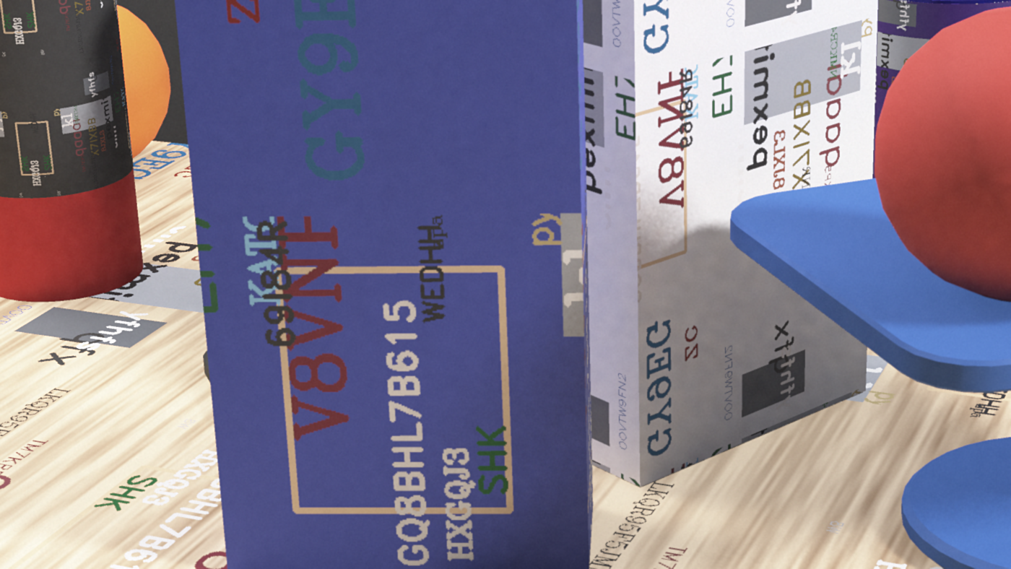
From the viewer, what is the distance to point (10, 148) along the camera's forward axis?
2.425 feet

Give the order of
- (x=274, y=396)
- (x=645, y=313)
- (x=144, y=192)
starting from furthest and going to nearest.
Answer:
1. (x=144, y=192)
2. (x=645, y=313)
3. (x=274, y=396)

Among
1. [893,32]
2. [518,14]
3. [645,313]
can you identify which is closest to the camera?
[518,14]

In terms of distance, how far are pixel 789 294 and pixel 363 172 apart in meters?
0.162

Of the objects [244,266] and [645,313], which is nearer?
[244,266]

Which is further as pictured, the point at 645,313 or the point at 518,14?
the point at 645,313

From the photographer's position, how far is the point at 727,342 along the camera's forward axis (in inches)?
24.04

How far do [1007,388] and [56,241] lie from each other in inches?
15.64

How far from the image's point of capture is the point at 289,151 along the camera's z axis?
1.704 feet

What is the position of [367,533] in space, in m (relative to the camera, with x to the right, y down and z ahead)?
(-0.037, 0.067, 0.557)

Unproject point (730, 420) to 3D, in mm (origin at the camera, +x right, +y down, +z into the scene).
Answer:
(67, 41, 620)

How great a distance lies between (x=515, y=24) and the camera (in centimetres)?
50.4

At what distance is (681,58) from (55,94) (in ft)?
0.870

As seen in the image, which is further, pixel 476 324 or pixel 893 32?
pixel 893 32

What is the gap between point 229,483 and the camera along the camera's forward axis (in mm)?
554

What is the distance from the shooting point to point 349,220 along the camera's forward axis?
52.5cm

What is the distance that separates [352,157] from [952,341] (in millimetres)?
153

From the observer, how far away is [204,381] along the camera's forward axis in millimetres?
687

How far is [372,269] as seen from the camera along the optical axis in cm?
52.9

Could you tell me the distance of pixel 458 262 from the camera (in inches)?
20.75

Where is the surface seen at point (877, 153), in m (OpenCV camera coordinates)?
(0.088, -0.031, 0.494)

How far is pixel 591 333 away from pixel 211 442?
0.128 m

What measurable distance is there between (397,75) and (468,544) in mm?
130
